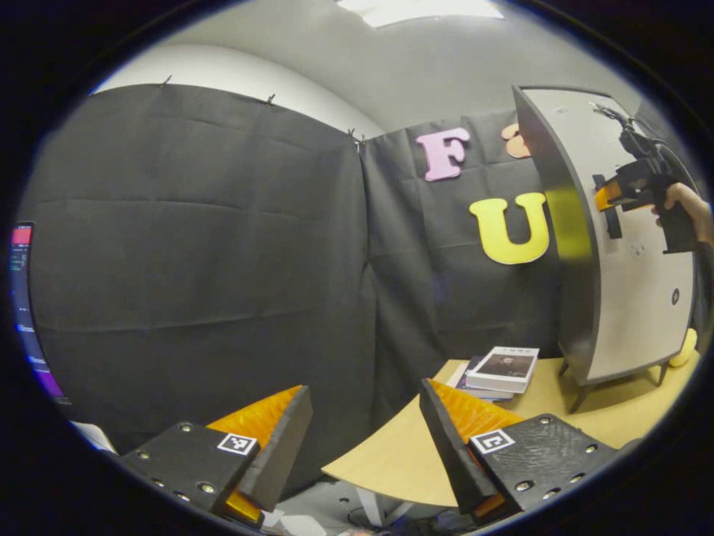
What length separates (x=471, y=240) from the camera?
3.398 feet

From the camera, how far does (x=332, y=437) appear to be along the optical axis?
2.829ft

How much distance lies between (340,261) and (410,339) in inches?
23.57

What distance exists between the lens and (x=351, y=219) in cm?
122.8

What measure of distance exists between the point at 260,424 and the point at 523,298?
111.6cm

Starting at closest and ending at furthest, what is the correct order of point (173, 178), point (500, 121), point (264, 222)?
point (173, 178) < point (264, 222) < point (500, 121)

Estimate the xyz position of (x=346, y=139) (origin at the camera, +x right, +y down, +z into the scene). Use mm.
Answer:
(-76, -974, 1375)

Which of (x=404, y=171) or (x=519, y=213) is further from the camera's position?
(x=404, y=171)

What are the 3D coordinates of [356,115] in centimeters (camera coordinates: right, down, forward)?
(-1.6, -212.6, 234.7)

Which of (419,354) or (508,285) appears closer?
(508,285)

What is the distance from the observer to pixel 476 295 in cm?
100.3

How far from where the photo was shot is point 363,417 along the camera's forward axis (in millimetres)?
1050

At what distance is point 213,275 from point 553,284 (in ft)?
4.323

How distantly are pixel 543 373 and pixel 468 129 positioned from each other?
1.468 m

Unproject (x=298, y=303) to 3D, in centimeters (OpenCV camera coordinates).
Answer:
(-22.4, 15.3, 88.0)

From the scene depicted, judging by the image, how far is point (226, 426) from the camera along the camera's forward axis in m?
0.080

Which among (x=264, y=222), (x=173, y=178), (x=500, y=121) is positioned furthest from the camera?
(x=500, y=121)

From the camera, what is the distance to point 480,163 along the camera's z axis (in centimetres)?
102.2

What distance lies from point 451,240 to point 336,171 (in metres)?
0.744

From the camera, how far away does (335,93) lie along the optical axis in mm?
2088

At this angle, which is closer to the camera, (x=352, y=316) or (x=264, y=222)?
(x=264, y=222)

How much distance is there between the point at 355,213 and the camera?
126.5cm

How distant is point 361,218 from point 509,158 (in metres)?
0.920
